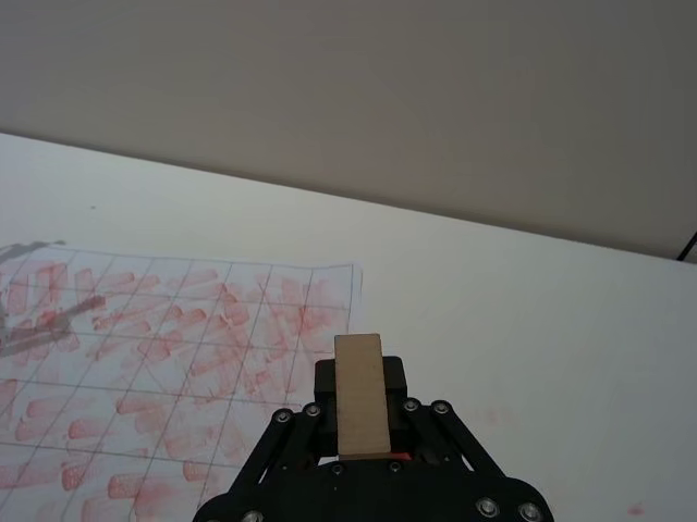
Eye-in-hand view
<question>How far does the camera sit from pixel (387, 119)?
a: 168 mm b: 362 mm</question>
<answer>b</answer>
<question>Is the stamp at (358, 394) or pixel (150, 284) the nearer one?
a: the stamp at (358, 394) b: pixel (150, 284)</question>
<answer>a</answer>
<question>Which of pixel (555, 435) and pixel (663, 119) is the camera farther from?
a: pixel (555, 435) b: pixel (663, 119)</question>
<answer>b</answer>
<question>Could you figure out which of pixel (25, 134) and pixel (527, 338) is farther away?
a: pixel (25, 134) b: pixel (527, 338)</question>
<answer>a</answer>
